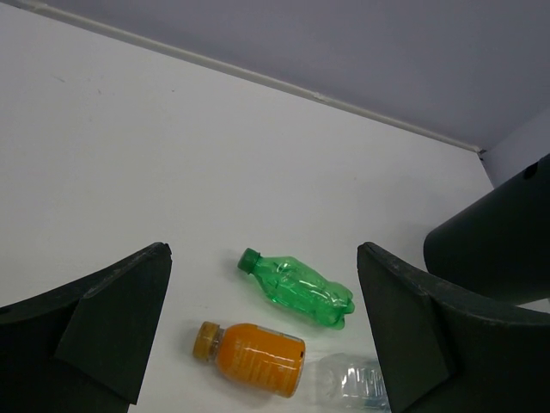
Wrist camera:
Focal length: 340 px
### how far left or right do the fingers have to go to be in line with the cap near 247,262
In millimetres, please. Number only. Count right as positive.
-32

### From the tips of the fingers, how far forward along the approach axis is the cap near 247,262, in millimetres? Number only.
138

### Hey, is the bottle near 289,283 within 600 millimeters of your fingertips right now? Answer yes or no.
yes

